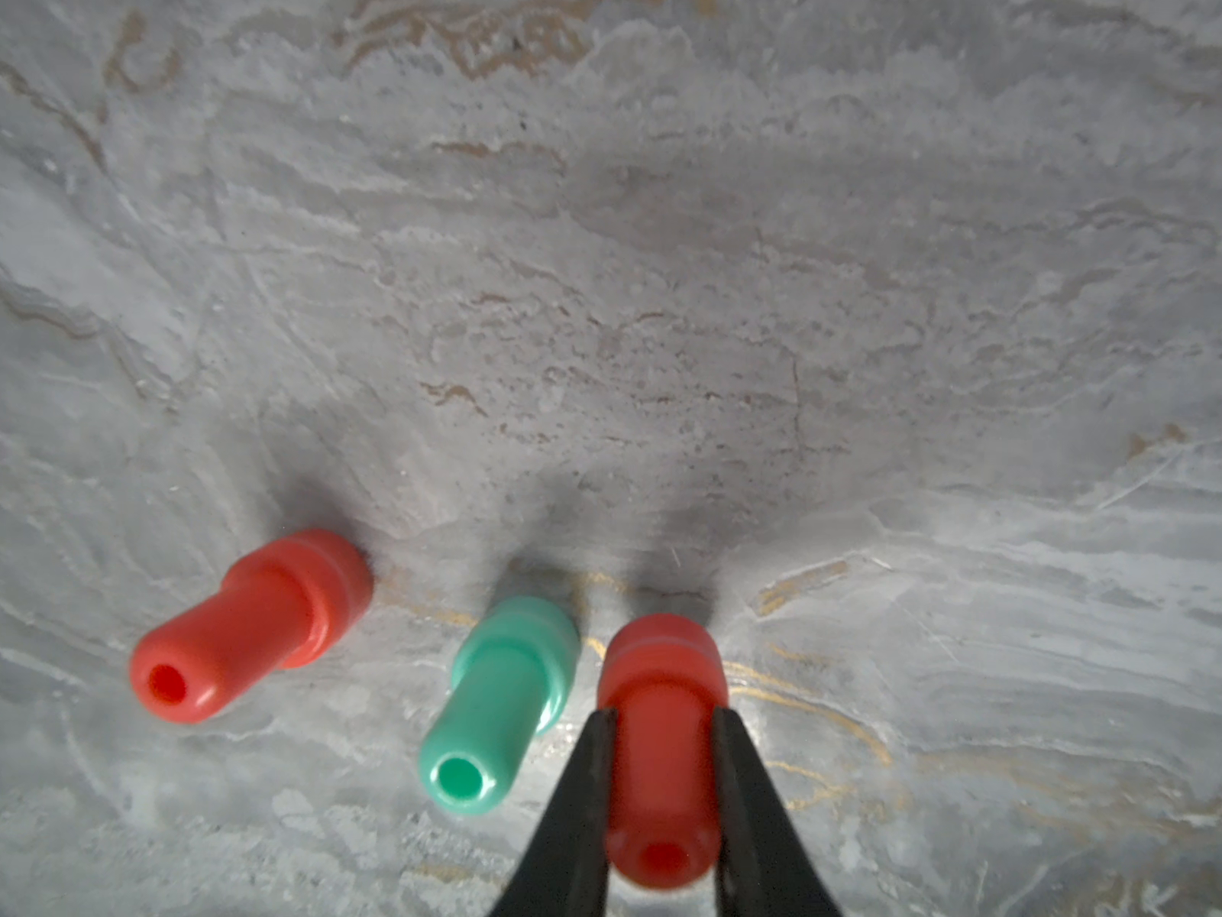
After rotating the frame by 180°, which direction from the green cap at (515,666), left or right, would you look to find the red cap at (295,594)?
=> Right.
From the viewpoint of someone standing in front of the camera but facing away from the lens, on which side, left or right, does the red cap at (295,594) sit relative to the green cap at (515,666)?
=> Left.
